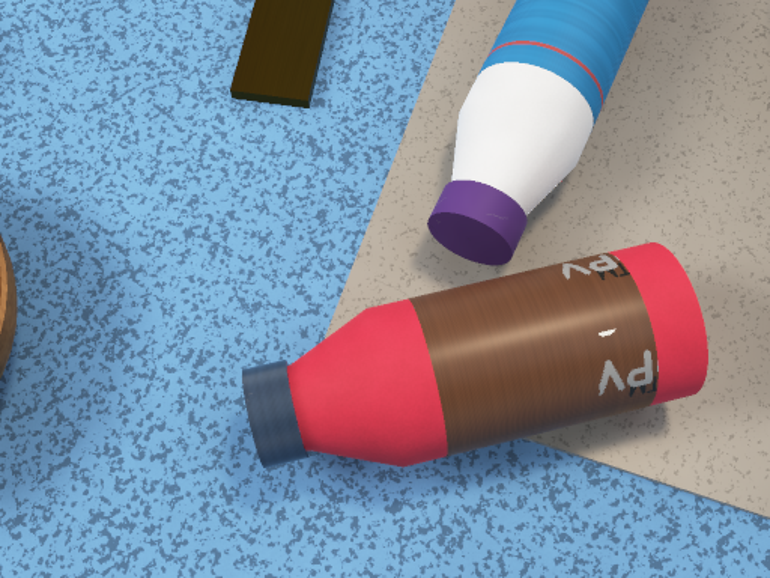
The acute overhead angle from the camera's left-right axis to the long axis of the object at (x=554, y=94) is 65°.
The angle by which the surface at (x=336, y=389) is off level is 25°.
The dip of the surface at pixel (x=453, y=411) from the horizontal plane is 43°.
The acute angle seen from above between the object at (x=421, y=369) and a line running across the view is 14°.
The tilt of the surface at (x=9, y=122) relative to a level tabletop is 0°.
